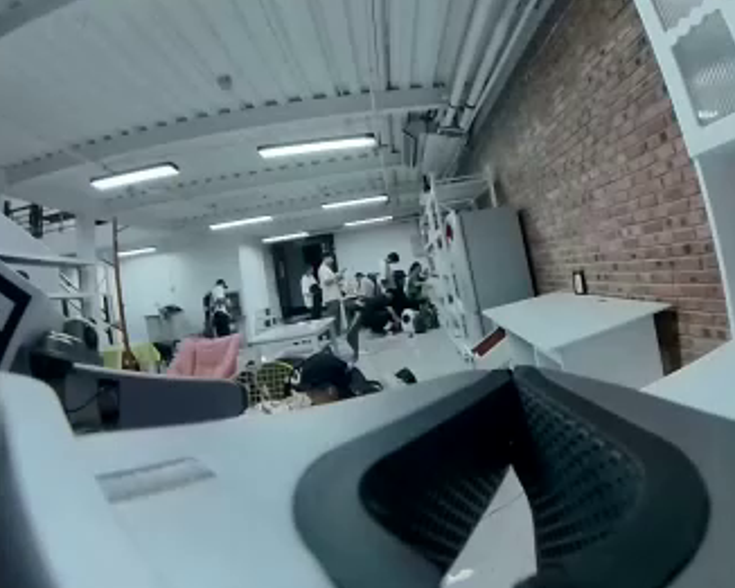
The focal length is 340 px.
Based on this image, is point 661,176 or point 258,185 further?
point 258,185

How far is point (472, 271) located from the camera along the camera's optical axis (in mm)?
2504

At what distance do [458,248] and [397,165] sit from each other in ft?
6.850

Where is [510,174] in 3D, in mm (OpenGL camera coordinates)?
(1128, 965, -2514)

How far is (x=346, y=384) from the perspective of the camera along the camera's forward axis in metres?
1.645

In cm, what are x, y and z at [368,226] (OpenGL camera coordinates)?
(-0.9, 99.1, -523.2)

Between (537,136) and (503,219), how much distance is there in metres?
0.761

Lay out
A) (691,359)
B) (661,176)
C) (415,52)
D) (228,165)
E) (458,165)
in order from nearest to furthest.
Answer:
(661,176), (691,359), (415,52), (458,165), (228,165)

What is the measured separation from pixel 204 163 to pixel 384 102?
100.81 inches

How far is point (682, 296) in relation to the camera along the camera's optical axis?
959 mm

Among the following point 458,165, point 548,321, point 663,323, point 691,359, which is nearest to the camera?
point 691,359

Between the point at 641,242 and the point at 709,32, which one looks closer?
the point at 709,32

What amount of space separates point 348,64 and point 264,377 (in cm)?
230.5

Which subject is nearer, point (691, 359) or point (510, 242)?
point (691, 359)

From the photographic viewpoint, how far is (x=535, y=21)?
1.438 meters

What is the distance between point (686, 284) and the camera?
0.921 m

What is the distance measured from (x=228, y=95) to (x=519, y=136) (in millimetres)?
2555

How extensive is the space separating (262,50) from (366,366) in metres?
3.488

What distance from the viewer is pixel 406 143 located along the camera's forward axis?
12.576ft

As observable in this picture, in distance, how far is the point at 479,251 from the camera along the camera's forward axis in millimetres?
2490

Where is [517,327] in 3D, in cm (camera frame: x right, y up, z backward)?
(67.6, -18.2, -152.3)

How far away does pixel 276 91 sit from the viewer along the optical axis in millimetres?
2859

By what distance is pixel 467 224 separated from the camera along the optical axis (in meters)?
2.492
